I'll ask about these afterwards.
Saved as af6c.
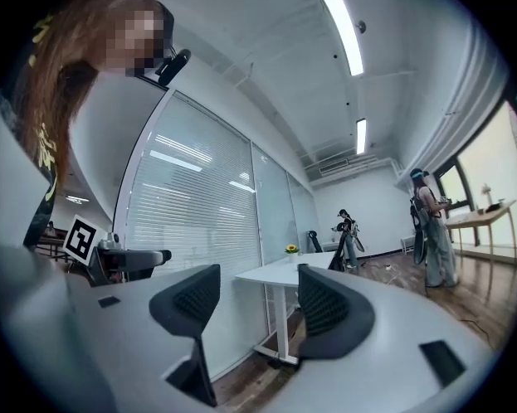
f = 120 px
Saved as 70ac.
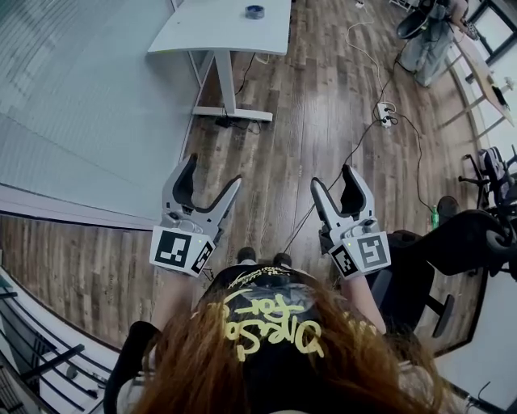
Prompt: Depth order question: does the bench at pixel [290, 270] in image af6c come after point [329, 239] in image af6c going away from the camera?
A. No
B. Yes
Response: A.

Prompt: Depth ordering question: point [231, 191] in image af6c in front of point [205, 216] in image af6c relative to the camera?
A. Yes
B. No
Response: B.

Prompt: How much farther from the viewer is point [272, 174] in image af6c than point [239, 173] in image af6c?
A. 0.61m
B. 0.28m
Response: A.

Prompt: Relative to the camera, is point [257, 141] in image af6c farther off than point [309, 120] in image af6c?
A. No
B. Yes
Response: A.

